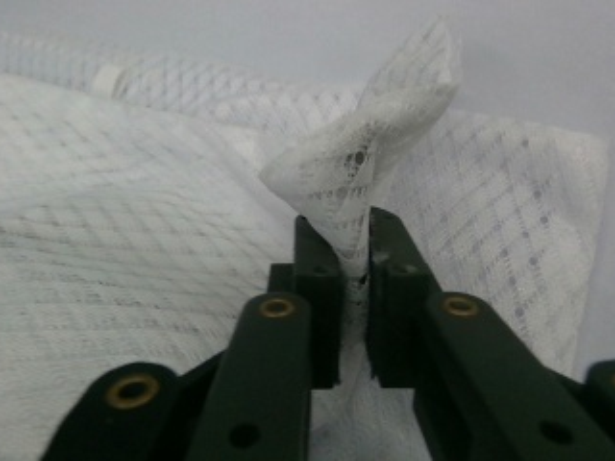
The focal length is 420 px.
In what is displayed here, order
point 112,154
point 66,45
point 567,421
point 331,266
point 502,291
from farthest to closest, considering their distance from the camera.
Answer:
point 66,45
point 112,154
point 502,291
point 331,266
point 567,421

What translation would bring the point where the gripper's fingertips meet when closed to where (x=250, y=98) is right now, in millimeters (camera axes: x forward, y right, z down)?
(35, -32, -53)

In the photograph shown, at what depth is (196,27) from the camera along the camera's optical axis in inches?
6.59

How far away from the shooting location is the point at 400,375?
79 millimetres

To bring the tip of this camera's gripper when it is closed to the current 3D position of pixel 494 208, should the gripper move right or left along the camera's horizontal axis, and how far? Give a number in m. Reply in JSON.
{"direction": "right", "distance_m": 0.040}

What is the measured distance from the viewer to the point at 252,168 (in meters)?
0.121

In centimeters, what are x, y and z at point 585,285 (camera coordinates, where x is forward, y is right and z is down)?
(10.2, 6.9, 1.4)

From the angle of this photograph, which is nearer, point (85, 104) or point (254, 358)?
point (254, 358)

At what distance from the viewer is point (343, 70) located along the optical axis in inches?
5.65

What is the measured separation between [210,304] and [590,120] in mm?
118

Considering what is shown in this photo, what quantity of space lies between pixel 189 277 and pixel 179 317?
12 mm

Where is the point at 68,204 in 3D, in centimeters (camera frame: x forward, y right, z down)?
(13.8, -7.8, -0.8)

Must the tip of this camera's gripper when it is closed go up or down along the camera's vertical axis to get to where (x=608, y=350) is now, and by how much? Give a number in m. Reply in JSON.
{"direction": "down", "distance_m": 0.022}

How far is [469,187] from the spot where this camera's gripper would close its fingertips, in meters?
0.040

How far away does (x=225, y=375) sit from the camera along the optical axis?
0.192ft

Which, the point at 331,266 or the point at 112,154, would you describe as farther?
the point at 112,154

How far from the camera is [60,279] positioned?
0.122 m

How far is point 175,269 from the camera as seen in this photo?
4.60 inches

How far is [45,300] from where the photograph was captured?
0.119 meters

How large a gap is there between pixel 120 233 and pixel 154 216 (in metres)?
0.012

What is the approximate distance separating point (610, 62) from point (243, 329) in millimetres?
133

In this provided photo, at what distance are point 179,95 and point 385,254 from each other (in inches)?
4.30

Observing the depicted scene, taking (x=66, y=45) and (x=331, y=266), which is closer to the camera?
(x=331, y=266)

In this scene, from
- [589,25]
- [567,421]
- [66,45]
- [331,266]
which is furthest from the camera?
[66,45]

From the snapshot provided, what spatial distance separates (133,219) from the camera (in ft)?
0.418

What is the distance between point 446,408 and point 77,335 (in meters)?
0.094

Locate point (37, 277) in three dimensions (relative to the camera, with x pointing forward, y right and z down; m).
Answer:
(0.125, -0.079, 0.014)
